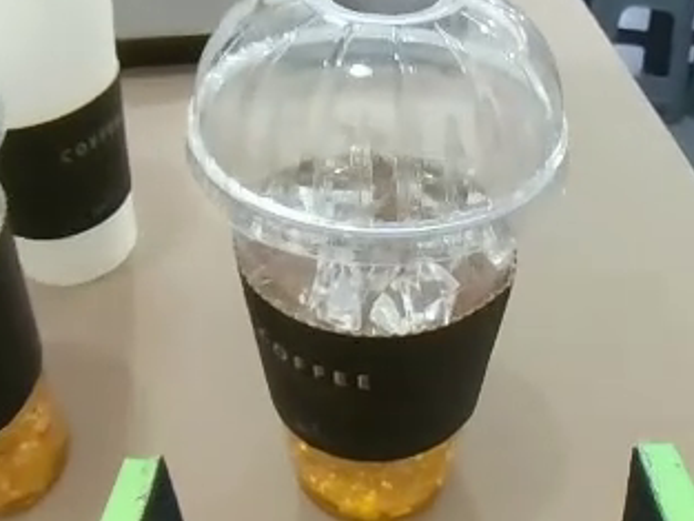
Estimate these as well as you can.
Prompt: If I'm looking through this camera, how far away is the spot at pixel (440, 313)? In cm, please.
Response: Estimated at 19.0 cm.

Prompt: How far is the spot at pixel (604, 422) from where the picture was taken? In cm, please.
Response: The spot at pixel (604, 422) sits about 29.5 cm away.

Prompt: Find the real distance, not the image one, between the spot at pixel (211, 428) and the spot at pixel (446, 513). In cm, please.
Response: Around 9.5 cm, point to point.

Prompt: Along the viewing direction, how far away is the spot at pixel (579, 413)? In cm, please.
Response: I'd say 29.9 cm.

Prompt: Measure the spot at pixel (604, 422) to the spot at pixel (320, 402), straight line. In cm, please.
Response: The distance is about 13.5 cm.

